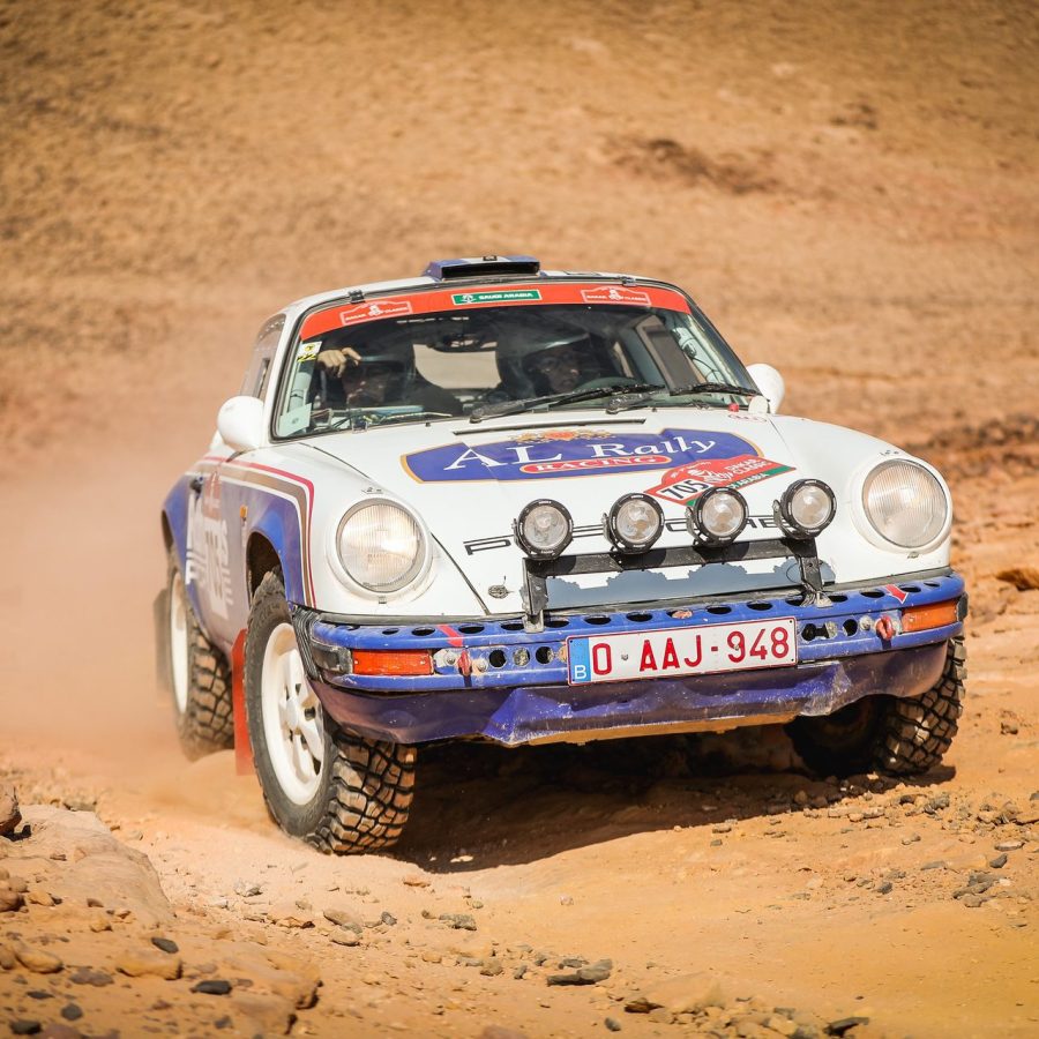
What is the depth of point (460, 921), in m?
9.273
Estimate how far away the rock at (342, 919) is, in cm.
918.0
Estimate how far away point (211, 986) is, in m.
7.219
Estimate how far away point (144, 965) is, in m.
7.328
